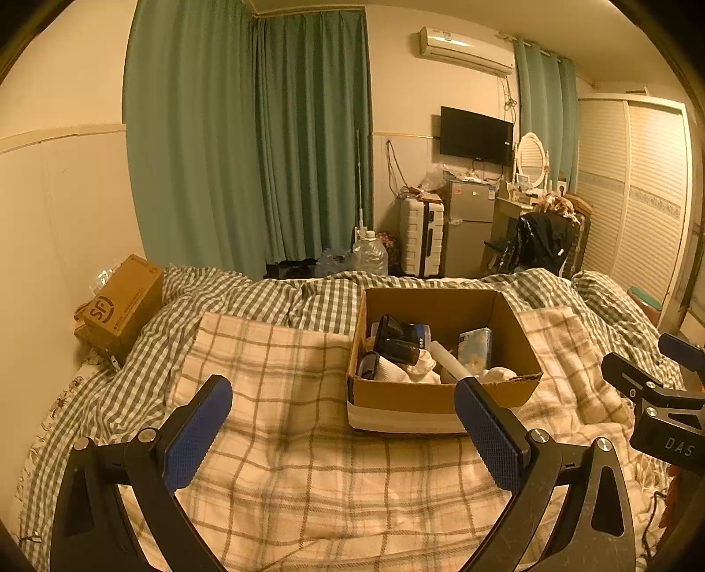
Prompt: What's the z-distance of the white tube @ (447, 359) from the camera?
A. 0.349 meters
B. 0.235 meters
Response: A. 0.349 meters

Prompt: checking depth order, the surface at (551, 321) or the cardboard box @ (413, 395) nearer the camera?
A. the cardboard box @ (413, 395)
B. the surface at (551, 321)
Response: A. the cardboard box @ (413, 395)

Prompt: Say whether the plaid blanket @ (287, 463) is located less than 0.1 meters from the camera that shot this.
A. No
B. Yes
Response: A. No

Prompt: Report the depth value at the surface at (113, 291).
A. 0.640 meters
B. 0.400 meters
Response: B. 0.400 meters

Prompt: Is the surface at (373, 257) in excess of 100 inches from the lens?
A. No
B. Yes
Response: A. No

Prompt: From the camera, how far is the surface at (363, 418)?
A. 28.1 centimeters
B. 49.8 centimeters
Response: A. 28.1 centimeters

